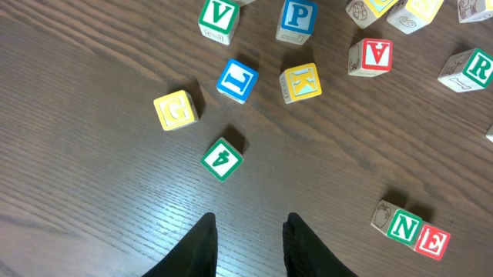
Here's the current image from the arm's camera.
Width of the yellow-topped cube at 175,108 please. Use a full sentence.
The breadth of the yellow-topped cube at 175,108 is about 1.3 inches.
